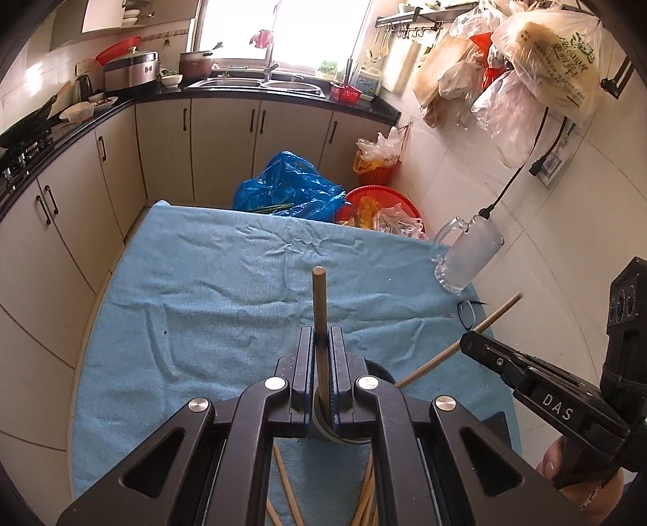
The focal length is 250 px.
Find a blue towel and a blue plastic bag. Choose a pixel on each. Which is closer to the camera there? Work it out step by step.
Blue towel: at (202, 283), depth ≈ 33.7 cm
Blue plastic bag: at (287, 186), depth ≈ 76.5 cm
Comparison: 33.7 < 76.5
Closer: blue towel
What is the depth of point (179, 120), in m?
0.968
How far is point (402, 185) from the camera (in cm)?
105.9
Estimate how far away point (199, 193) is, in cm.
135.0
